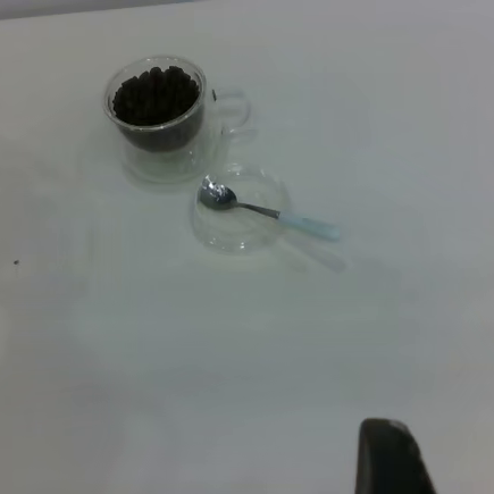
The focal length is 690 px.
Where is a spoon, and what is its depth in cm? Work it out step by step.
Position in the image: (219, 198)
Opposite edges: (201, 189), (334, 241)
Apparent size = √((334 − 201)² + (241 − 189)²) = 143 px
True size ≈ 12.5 cm
Distance = focal length × true size ÷ apparent size = 690 × 12.5 ÷ 143 = 60.3 cm
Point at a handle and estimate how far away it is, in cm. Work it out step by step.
Position in the image: (327, 232)
Opposite edges: (278, 218), (340, 235)
Apparent size = √((340 − 278)² + (235 − 218)²) = 64 px
True size ≈ 5.4 cm
Distance = focal length × true size ÷ apparent size = 690 × 5.4 ÷ 64 = 58.2 cm
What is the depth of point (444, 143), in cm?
59.6
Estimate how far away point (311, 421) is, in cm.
48.2
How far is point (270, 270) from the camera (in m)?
0.550
